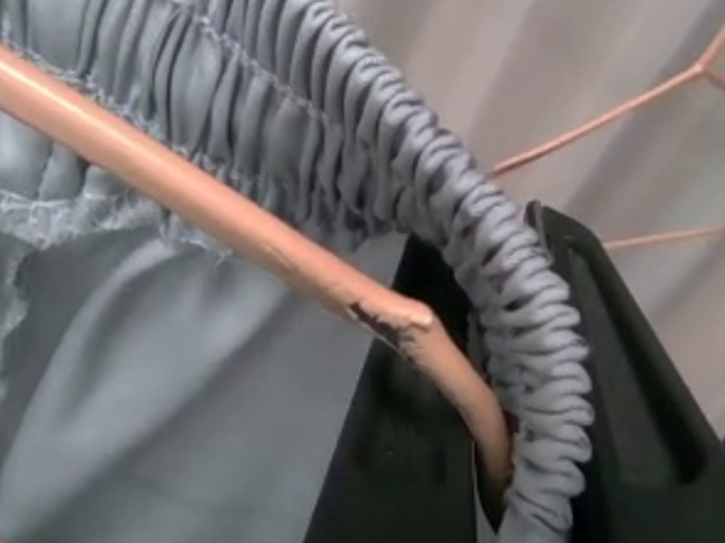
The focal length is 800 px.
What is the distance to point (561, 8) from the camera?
41.15 inches

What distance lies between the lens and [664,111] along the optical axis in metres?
1.041

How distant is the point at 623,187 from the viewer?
113.2cm

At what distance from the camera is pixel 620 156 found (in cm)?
110.8

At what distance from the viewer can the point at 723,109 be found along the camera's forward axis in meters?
1.005

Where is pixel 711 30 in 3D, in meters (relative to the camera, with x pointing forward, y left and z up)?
(0.952, -0.435, 0.301)

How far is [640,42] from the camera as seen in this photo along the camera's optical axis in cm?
101.3

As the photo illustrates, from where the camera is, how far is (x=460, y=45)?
1148mm

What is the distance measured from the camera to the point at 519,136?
1.176 meters

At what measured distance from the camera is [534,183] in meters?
1.189

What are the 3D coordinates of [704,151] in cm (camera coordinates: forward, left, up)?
(104.6, -46.6, 16.4)
